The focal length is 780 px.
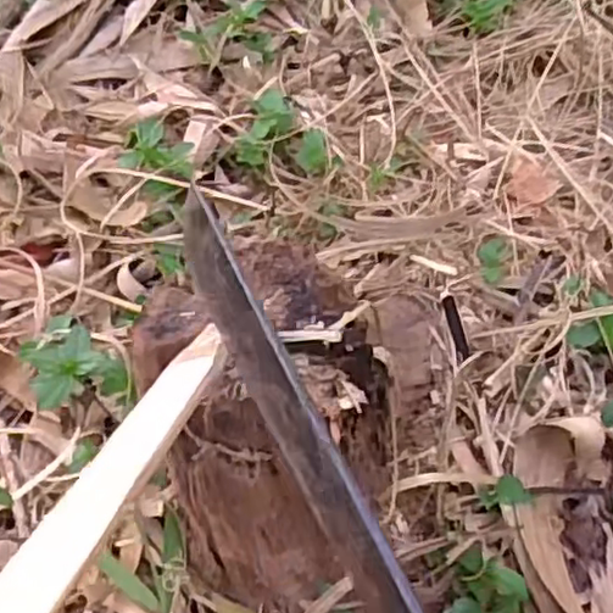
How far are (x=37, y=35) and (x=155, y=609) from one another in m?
0.72

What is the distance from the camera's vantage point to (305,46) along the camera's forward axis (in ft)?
2.98

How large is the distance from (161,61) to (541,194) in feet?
1.58

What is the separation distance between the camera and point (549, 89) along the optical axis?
83.8 cm

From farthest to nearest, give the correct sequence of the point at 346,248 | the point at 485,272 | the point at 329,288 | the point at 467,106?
the point at 467,106
the point at 346,248
the point at 485,272
the point at 329,288

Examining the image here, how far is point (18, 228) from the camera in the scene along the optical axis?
81.6 cm

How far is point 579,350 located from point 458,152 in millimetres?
276

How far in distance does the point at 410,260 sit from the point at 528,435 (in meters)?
0.21

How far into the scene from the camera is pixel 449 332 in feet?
1.94

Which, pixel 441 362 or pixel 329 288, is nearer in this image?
pixel 329 288

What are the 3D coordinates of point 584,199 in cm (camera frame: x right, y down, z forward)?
(25.6, -9.9, 72.0)

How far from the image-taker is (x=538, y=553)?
52.4 cm

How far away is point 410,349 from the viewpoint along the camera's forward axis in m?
0.57

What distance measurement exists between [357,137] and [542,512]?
44.5 centimetres

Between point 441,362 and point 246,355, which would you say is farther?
point 441,362

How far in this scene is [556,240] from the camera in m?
0.69

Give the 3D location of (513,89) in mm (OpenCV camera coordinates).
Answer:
(225, -236, 847)

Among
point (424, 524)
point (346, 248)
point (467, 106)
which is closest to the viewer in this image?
point (424, 524)

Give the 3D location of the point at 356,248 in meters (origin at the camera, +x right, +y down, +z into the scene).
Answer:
(0.048, -0.056, 0.746)

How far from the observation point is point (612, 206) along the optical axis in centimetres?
70.5

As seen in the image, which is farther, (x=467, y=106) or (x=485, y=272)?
(x=467, y=106)

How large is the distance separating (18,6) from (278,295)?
0.77 m

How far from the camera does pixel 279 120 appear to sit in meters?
0.78
